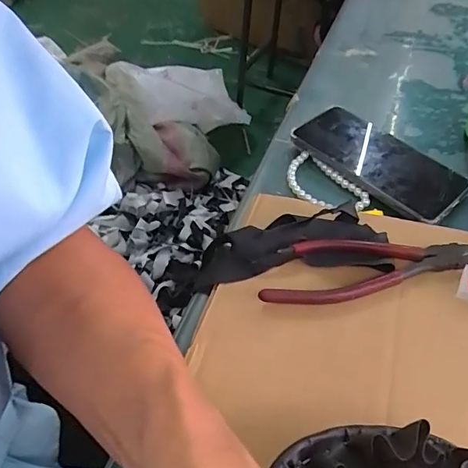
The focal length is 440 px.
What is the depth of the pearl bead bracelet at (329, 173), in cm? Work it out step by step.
Edge pixels: (290, 162), (363, 209)
True size ~ 7.8 cm
Size in pixels = sqrt((363 - 290)**2 + (209 - 162)**2) = 87 px
Depth = focal length * true size / size in pixels = 440 * 7.8 / 87 = 39.4 cm
